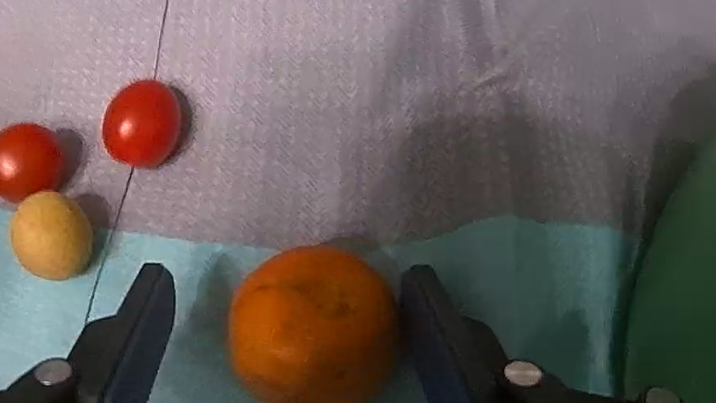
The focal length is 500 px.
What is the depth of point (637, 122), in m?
0.143
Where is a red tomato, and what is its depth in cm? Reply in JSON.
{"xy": [142, 119], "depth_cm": 15.3}
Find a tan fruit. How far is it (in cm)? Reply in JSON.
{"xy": [52, 236], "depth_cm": 13.4}
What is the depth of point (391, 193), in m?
0.140
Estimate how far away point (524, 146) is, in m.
0.125
